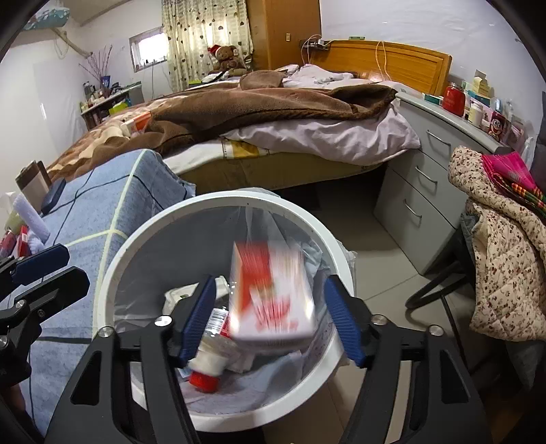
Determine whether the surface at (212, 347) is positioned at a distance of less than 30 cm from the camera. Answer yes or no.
yes
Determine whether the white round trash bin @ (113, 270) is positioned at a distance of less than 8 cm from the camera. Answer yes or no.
no
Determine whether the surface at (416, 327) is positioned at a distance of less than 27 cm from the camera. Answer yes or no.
no
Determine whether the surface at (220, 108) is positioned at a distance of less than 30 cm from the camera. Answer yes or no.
no
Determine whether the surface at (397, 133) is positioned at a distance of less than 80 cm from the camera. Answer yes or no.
yes
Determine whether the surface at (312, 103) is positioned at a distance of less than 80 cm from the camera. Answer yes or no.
yes
